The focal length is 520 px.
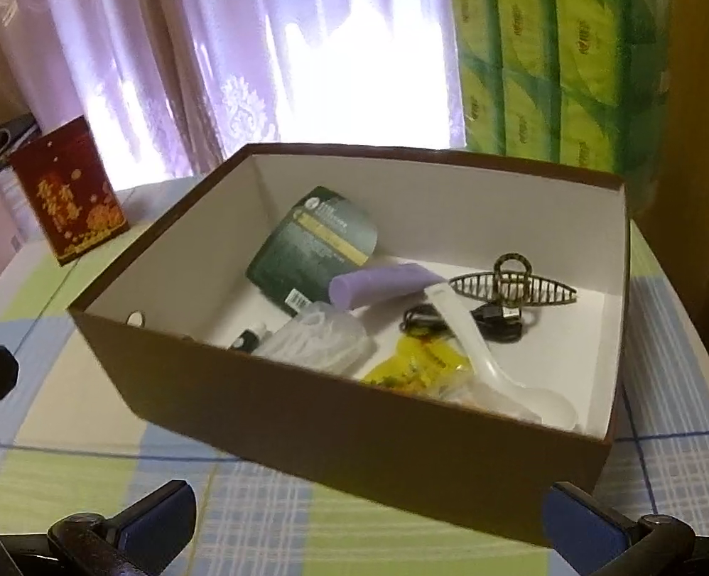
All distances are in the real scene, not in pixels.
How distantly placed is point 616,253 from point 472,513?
0.761ft

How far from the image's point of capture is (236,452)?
0.342 meters

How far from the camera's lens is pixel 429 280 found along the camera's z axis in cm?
43.7

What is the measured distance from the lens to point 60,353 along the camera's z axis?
1.529ft

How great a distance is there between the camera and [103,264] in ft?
1.891

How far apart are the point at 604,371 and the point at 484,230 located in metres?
0.167

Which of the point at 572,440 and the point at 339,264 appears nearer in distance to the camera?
the point at 572,440

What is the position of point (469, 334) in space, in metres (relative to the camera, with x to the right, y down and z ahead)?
(0.081, 0.032, 0.366)

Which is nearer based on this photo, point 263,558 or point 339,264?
point 263,558

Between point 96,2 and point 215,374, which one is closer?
point 215,374

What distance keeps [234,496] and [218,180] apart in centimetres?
26.5

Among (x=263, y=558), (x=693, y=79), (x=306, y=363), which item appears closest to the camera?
(x=263, y=558)

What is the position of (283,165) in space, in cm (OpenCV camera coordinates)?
(-6.4, -11.3, 47.6)

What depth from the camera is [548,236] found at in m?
0.406

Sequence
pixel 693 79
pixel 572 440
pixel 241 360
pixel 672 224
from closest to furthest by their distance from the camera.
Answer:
1. pixel 572 440
2. pixel 241 360
3. pixel 693 79
4. pixel 672 224

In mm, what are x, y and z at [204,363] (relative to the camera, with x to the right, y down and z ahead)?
(-82, 40, 279)

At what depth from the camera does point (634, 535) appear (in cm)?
8.0

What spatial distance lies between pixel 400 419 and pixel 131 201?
592 mm

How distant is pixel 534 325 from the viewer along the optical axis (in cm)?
40.0

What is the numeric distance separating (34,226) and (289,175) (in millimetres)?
1313

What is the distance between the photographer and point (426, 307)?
0.407 m

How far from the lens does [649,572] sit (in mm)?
63

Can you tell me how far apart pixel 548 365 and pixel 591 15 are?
305 mm
